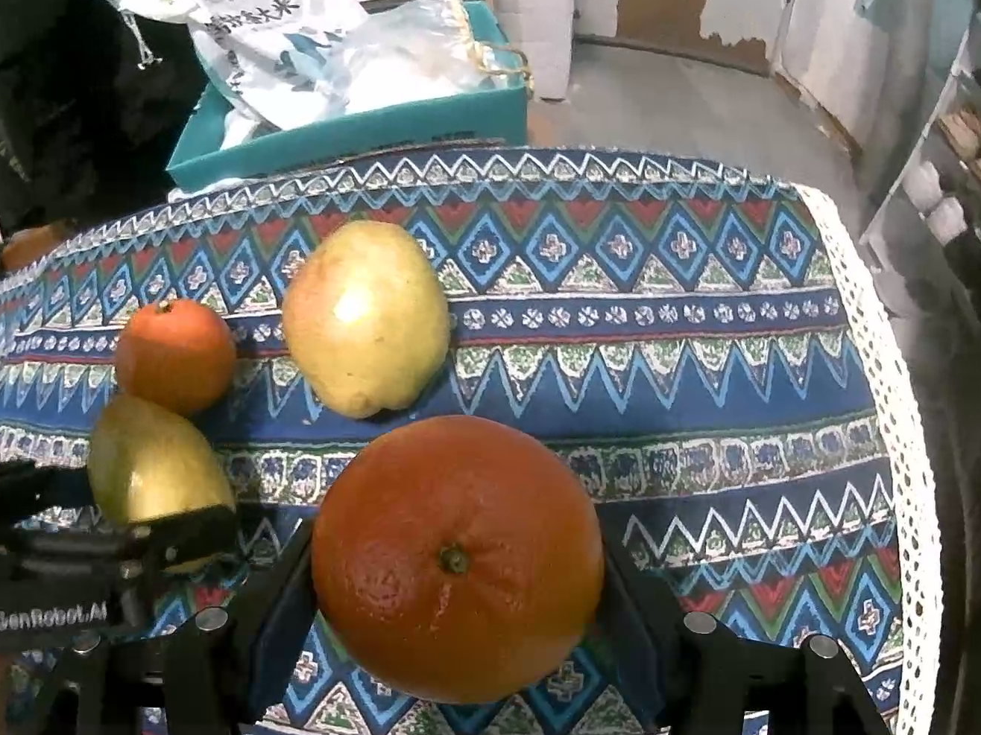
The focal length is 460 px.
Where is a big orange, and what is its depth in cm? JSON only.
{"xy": [456, 538], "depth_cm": 7.8}
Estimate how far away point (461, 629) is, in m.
0.076
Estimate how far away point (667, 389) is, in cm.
19.8
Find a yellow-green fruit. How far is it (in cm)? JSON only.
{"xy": [364, 303], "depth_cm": 16.5}
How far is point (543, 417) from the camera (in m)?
0.203
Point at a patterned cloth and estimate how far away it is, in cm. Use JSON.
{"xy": [651, 313], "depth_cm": 21.2}
